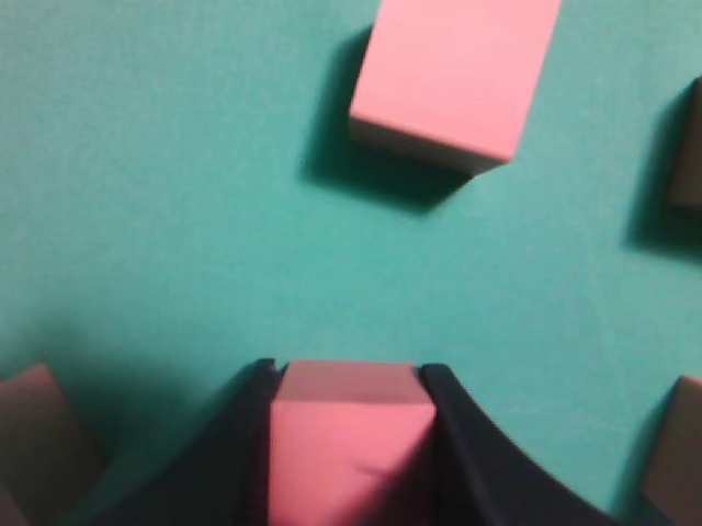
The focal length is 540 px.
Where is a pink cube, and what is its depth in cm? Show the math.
Pixel: (452, 68)
Endpoints: (368, 44), (534, 93)
Apparent span = √((534 - 368)² + (93 - 44)²) = 173 px
Physical span ≈ 3.0 cm
Distance from the camera = focal length · physical span / apparent span = 540 · 3.0 / 173 = 9.4 cm
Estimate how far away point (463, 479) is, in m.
0.077
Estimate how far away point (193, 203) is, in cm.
12.4
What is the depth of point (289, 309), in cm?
12.6
